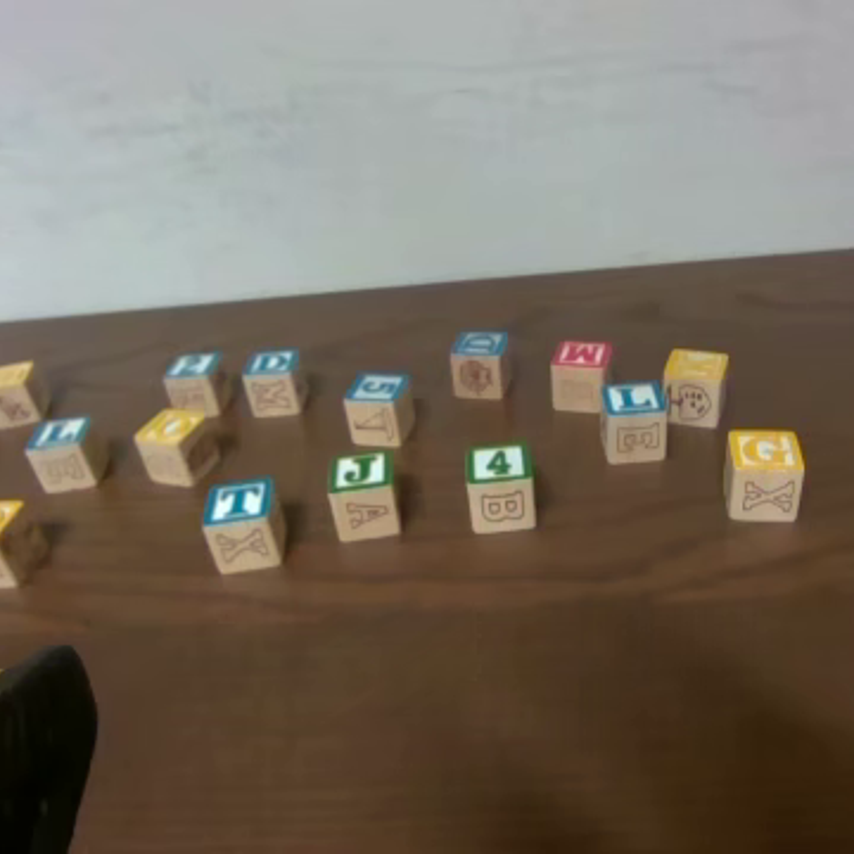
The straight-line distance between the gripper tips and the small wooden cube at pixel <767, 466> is 0.28 metres.
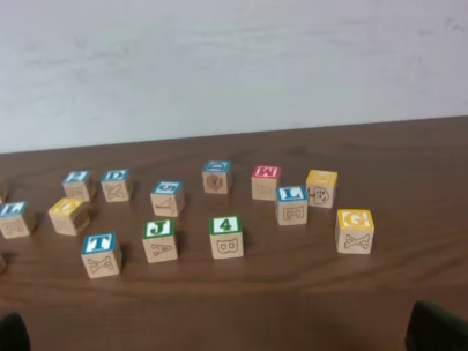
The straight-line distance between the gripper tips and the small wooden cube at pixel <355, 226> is 0.28 metres.
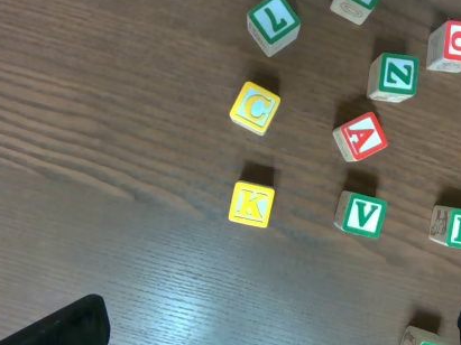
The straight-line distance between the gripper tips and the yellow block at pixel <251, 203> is 0.18 metres.
